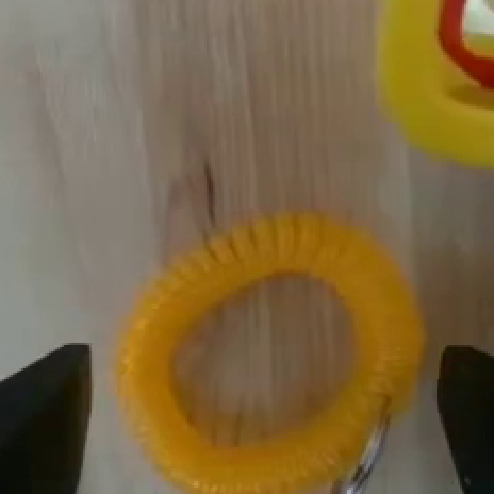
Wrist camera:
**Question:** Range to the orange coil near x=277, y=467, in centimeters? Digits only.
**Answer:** 12

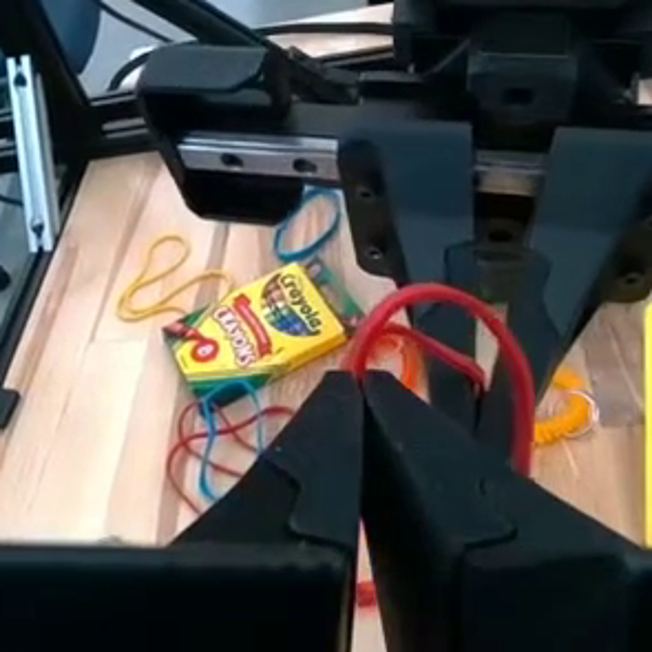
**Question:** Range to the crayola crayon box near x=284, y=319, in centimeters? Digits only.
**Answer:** 45

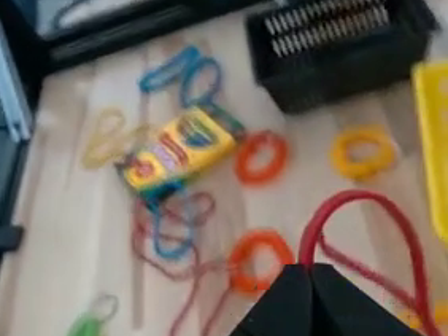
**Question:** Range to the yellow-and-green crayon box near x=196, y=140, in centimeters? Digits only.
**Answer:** 48

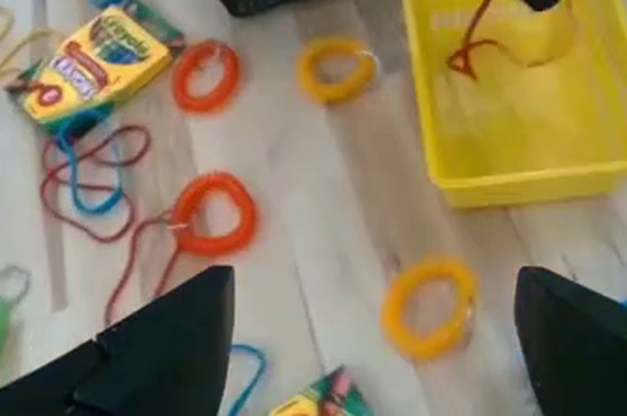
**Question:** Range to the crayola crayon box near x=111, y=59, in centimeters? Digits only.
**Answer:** 42

